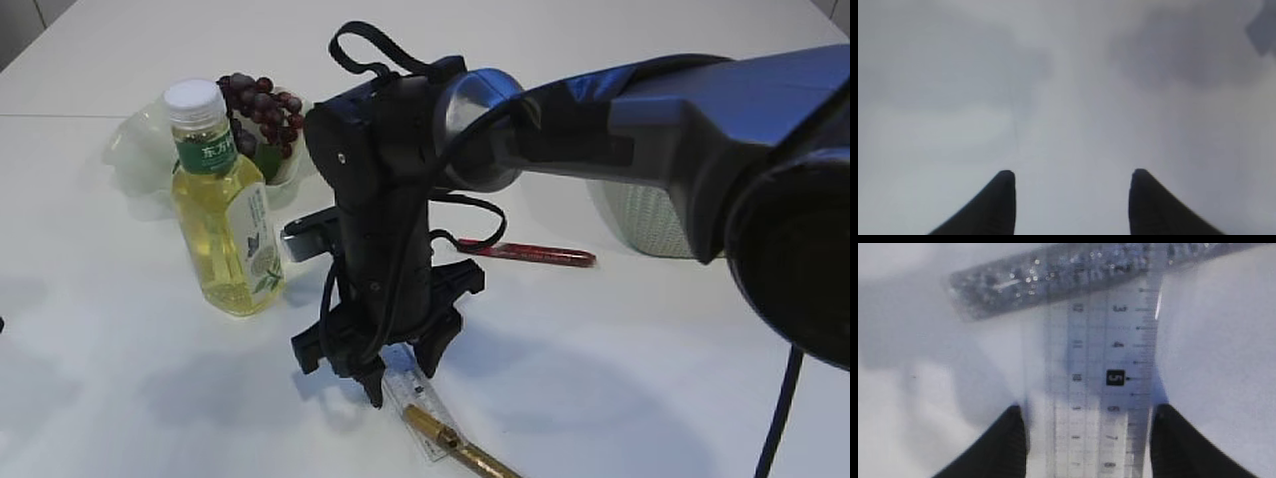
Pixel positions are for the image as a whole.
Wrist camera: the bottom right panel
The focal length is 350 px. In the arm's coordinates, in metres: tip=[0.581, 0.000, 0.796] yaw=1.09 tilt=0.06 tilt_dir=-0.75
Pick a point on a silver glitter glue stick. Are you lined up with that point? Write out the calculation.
Silver glitter glue stick: pixel (1133, 254)
Going straight down, the gripper lands at: (1087, 415)
Gap right in the picture ≈ 0.013 m
Gap up in the picture ≈ 0.055 m
Picture right, in the arm's axes = (cos(yaw), sin(yaw)) = (cos(1.09), sin(1.09)) = (0.462, 0.887)
Picture up, in the arm's axes = (-sin(yaw), cos(yaw)) = (-0.887, 0.462)
Move = gap right · picture right + gap up · picture up = 0.013 · (0.462, 0.887) + 0.055 · (-0.887, 0.462) = (-0.043, 0.037) m
Goal = tip + move = (0.581, 0.000) + (-0.043, 0.037) = (0.538, 0.037) m
Length of the move = √((-0.043)² + 0.037²) = 0.057 m
Lined up (within 0.02 m)? 0.057 ≥ 0.02, so no
